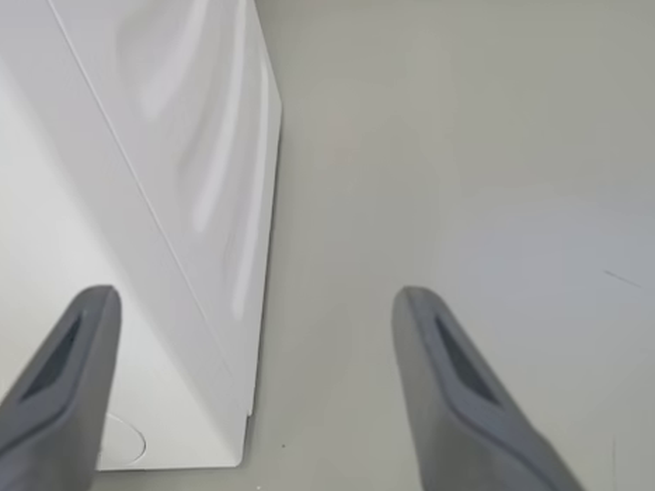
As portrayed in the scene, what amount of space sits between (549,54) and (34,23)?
0.602 metres

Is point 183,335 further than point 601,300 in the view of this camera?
No

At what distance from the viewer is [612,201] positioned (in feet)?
1.935

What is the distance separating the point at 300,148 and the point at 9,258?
43.4 centimetres

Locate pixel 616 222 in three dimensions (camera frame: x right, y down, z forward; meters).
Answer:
(0.224, -0.019, 0.575)

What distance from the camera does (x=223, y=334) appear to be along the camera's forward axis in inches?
17.87

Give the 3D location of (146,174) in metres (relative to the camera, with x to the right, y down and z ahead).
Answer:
(-0.093, -0.036, 0.345)

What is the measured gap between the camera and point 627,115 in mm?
653

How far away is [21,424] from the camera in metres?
0.071

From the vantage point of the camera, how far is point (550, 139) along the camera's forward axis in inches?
25.56

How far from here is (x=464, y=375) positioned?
91 millimetres

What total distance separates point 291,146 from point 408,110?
125 mm

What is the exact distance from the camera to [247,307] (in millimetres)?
517

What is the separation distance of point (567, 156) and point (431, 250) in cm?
15.4

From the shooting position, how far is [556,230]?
58.0 centimetres

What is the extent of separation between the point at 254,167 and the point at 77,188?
31.3 centimetres

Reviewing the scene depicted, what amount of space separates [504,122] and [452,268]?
18.3 centimetres

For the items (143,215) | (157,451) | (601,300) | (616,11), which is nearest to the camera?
(143,215)

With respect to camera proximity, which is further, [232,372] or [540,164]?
[540,164]

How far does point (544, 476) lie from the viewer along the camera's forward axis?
0.075 m

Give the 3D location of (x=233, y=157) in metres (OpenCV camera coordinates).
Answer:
(-0.072, -0.067, 0.519)

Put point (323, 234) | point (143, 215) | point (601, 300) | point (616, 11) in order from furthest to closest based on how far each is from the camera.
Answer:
1. point (616, 11)
2. point (323, 234)
3. point (601, 300)
4. point (143, 215)

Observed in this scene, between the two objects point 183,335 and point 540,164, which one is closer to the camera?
point 183,335
